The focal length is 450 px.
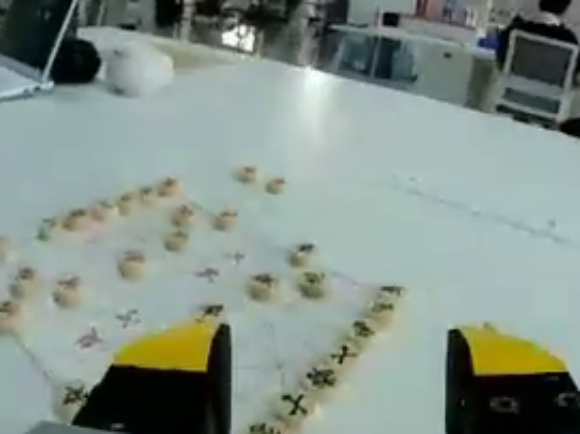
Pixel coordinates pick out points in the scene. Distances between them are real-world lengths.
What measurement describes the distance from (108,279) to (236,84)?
0.741 metres

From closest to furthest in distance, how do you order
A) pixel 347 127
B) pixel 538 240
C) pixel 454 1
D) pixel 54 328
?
pixel 54 328, pixel 538 240, pixel 347 127, pixel 454 1

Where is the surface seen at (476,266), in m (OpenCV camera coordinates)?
(0.183, 0.055, 0.426)

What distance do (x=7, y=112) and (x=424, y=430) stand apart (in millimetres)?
759

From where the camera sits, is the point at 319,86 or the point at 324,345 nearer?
the point at 324,345

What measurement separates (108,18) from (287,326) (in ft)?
19.765

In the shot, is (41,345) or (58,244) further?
(58,244)

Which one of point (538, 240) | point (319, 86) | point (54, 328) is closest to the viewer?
point (54, 328)

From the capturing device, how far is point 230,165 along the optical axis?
590 millimetres

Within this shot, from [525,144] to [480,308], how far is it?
59.4 centimetres

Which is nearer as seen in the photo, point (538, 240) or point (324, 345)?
point (324, 345)

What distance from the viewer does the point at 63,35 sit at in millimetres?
754

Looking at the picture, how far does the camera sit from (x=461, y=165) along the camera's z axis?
2.228 ft

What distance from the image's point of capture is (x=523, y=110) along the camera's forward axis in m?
2.493

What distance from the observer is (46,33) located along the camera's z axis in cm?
77.8

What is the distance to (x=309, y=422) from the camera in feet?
0.846

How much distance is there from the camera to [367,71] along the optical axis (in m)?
4.151

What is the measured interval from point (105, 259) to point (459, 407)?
13.69 inches

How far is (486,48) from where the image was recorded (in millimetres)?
3402

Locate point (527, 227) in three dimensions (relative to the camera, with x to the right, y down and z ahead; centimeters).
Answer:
(28.9, 2.4, 50.5)

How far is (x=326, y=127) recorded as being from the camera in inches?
31.15

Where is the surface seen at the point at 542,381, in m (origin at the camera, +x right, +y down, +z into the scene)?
(0.051, 0.038, 0.081)

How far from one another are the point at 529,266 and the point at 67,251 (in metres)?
0.450
